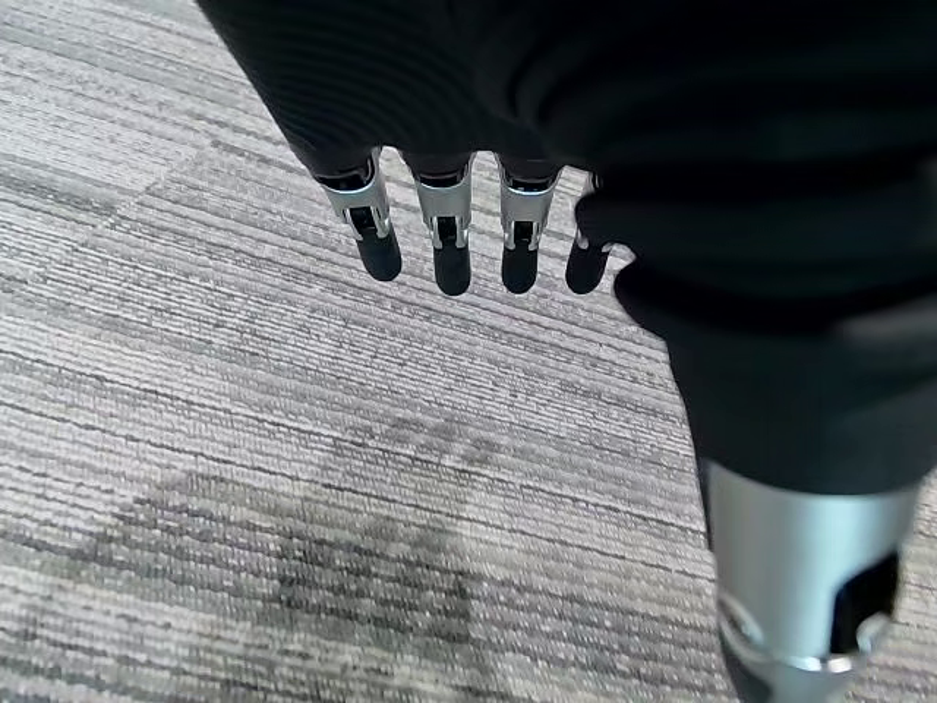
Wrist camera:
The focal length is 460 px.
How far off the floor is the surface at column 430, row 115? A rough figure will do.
8 in
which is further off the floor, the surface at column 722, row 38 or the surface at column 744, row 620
the surface at column 722, row 38
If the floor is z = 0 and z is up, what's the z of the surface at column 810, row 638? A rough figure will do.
6 in
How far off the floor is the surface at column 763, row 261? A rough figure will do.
8 in
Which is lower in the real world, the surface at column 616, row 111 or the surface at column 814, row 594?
the surface at column 814, row 594
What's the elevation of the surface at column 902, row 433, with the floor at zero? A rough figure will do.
8 in
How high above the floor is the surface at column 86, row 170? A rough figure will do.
0 in
